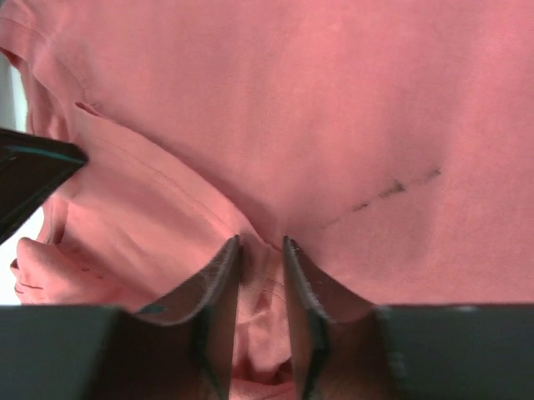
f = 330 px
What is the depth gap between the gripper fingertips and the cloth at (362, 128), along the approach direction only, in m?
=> The cloth at (362, 128) is 0.024 m ahead.
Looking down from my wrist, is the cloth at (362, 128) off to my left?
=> no
